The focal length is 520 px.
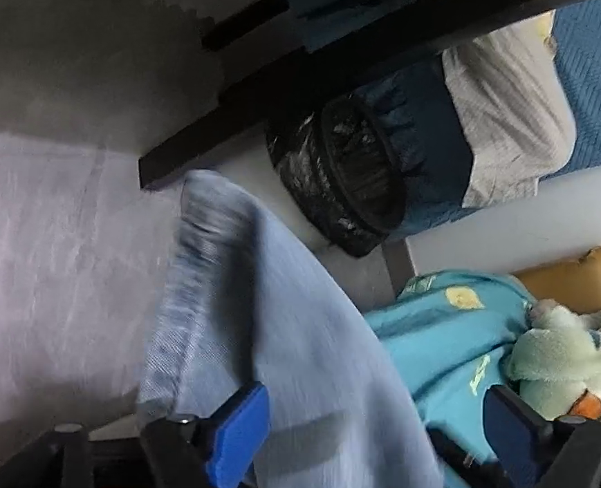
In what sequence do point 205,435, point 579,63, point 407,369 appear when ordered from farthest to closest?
point 579,63 > point 407,369 > point 205,435

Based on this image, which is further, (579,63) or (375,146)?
(579,63)

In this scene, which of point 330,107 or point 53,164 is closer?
point 53,164

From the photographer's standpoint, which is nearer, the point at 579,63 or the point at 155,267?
the point at 155,267

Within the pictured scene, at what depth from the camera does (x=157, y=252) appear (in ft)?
2.247

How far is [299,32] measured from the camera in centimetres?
78.5

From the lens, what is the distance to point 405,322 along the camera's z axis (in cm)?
48.7

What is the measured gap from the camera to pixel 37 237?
53.9cm

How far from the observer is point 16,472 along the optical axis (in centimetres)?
7.7

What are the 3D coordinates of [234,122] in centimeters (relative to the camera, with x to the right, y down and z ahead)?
(-8.0, -14.3, 59.0)

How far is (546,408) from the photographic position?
471 mm

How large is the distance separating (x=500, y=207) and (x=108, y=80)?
0.811m

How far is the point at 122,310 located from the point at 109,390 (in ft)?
0.332

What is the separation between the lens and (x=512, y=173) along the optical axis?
0.605 metres

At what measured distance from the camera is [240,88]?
86.9cm

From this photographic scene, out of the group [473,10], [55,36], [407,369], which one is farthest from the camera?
[55,36]

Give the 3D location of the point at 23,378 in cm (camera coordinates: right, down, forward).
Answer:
(-30.0, 13.5, 47.7)

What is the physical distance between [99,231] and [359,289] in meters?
0.623

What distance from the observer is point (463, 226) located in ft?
3.575

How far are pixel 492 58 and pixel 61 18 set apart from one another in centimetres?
59.2

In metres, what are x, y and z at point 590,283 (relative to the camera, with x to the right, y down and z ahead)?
(0.526, 0.068, 0.831)

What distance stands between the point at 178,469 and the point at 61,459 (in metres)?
0.025

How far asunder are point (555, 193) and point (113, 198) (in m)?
0.846
